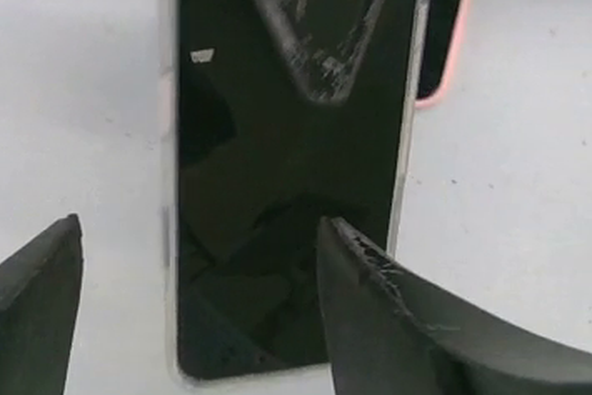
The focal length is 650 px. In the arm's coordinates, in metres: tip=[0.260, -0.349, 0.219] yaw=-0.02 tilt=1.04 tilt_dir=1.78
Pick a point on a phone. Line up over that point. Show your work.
Phone: at (264, 162)
Going straight down, the gripper lands at: (255, 232)
Offset right in the image ≈ 0.005 m
Offset up in the image ≈ 0.019 m
Image right, in the arm's axes = (cos(yaw), sin(yaw)) = (cos(-0.02), sin(-0.02)) = (1.000, -0.020)
Image up, in the arm's axes = (-sin(yaw), cos(yaw)) = (0.020, 1.000)
Move = offset right × image right + offset up × image up = 0.005 × (1.000, -0.020) + 0.019 × (0.020, 1.000) = (0.005, 0.019) m
Target = tip + move = (0.260, -0.349) + (0.005, 0.019) = (0.265, -0.330) m
Length of the move = √(0.005² + 0.019²) = 0.01965 m
Lined up before moving (within 0.02 m)? 0.01965 < 0.02, so yes
